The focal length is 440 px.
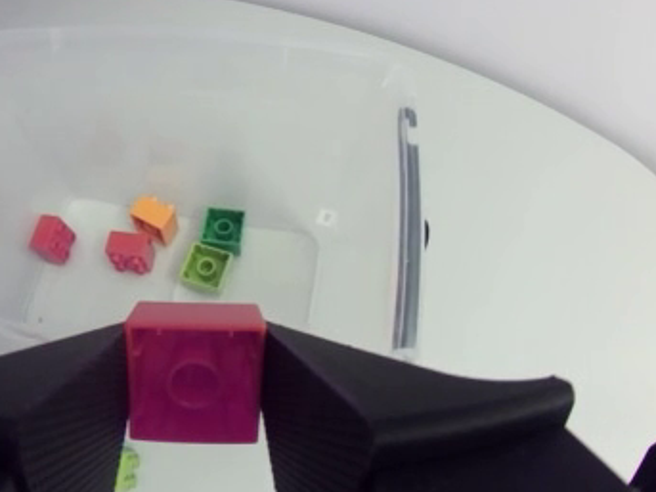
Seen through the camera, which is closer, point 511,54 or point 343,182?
point 343,182

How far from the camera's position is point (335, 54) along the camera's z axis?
0.216 meters

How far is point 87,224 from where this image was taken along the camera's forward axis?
336 millimetres

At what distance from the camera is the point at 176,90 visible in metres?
0.239

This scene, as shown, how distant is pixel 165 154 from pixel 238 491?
25.1cm

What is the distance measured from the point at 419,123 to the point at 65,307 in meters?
0.382

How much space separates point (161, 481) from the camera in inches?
10.52

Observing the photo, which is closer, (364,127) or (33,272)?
(364,127)

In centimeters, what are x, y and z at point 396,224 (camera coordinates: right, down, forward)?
(3.3, -0.9, 20.4)

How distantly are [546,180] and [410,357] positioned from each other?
0.368 metres

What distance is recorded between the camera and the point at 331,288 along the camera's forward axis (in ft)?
1.152

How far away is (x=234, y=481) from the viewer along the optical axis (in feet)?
0.911

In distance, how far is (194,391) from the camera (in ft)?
0.291

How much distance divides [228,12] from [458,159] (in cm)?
32.9

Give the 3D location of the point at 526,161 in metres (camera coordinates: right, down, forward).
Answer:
(0.227, -0.086, 0.445)

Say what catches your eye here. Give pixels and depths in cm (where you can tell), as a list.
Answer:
- clear plastic container (398,200)
- red square duplo brick (194,372): 8.8 cm

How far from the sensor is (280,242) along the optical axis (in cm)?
35.9

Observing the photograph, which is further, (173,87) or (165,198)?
(165,198)
